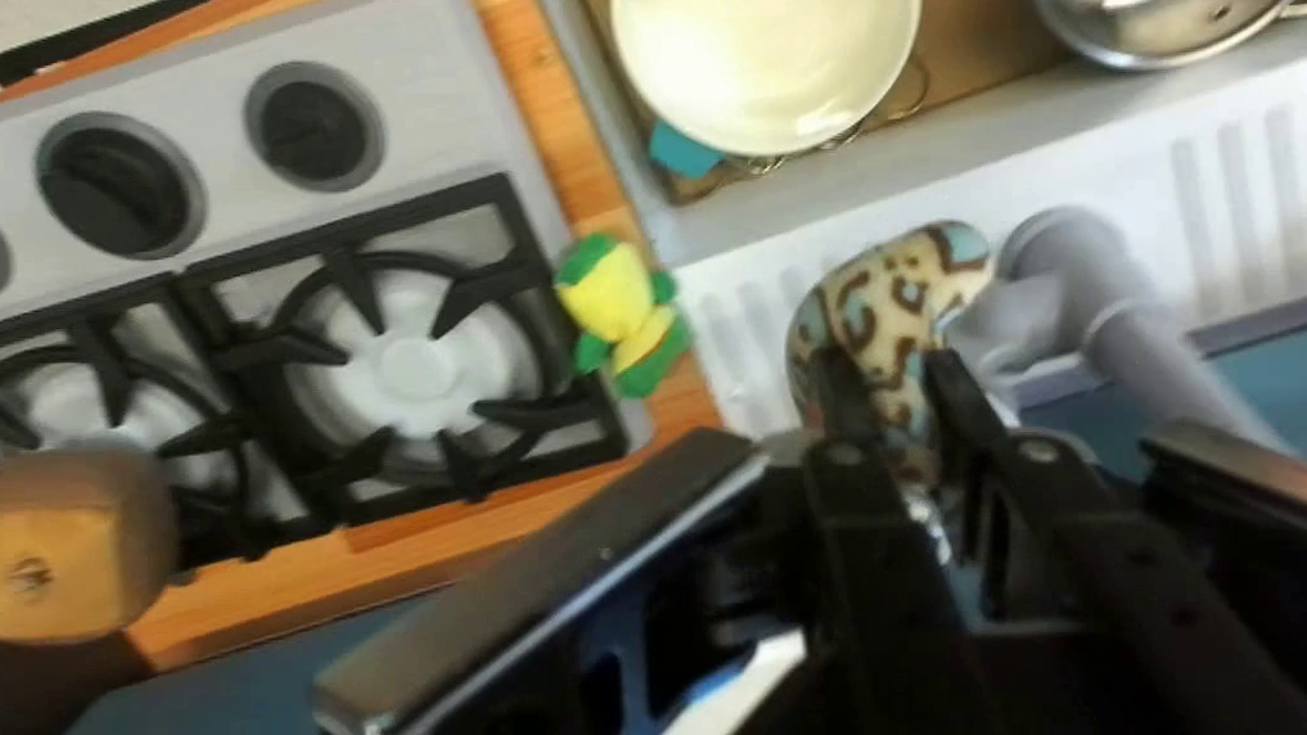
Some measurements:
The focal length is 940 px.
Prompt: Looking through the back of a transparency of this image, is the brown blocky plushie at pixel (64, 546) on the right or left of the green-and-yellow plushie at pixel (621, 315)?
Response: right

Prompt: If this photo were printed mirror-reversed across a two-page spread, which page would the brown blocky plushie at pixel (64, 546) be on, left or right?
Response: right

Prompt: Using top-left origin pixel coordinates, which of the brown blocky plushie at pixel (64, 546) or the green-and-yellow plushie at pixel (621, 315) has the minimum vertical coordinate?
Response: the green-and-yellow plushie

